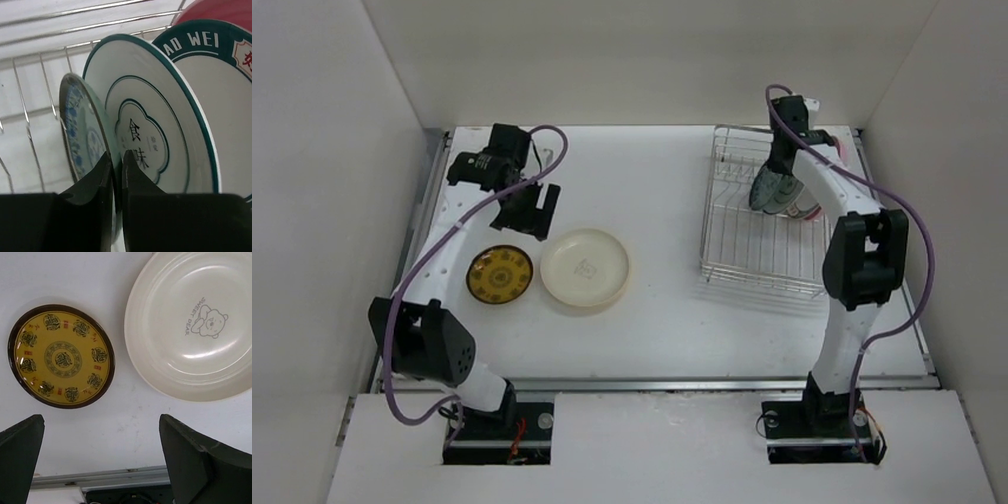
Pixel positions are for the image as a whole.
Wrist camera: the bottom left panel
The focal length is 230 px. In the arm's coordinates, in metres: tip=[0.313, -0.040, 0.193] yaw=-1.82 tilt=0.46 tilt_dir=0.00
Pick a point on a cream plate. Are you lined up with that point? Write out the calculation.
Cream plate: pixel (211, 321)
Spot straight below the gripper: (120, 350)
Offset right in the picture ≈ 0.108 m
Offset up in the picture ≈ 0.041 m
Picture right, in the arm's axes = (cos(yaw), sin(yaw)) = (cos(-1.82), sin(-1.82)) = (-0.247, -0.969)
Picture up, in the arm's axes = (-sin(yaw), cos(yaw)) = (0.969, -0.247)
Move = offset right · picture right + offset up · picture up = 0.108 · (-0.247, -0.969) + 0.041 · (0.969, -0.247) = (0.013, -0.115) m
Target = tip + move = (0.313, -0.040) + (0.013, -0.115) = (0.326, -0.155) m
Length of the move = √(0.013² + (-0.115)²) = 0.116 m
Lined up (within 0.02 m)? 0.116 ≥ 0.02, so no
